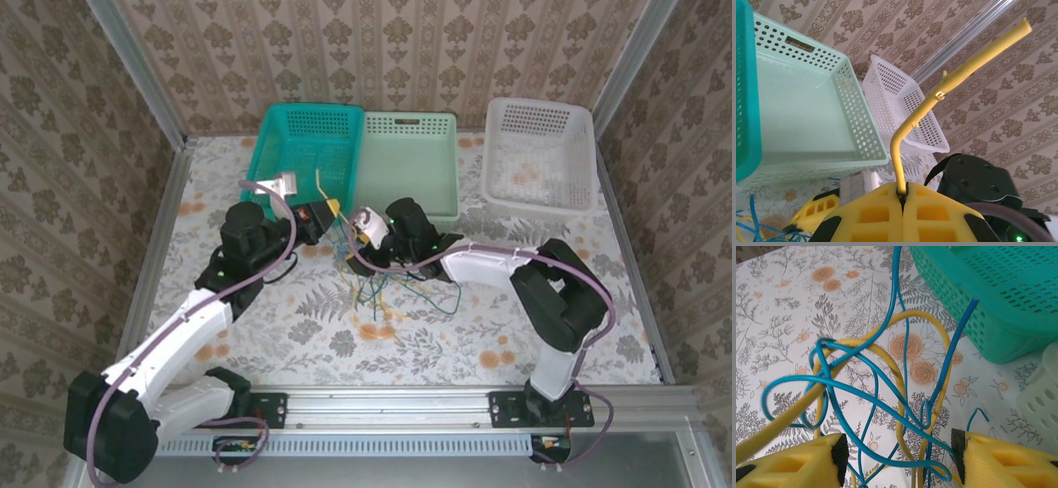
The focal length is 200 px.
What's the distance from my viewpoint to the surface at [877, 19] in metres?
0.566 m
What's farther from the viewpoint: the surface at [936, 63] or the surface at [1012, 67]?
the surface at [936, 63]
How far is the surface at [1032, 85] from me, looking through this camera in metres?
0.653 m
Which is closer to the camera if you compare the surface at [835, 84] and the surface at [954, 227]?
the surface at [954, 227]
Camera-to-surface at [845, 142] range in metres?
0.474 m
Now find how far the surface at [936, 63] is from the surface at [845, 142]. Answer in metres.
0.563 m
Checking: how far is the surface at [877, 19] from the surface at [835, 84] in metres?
0.221 m
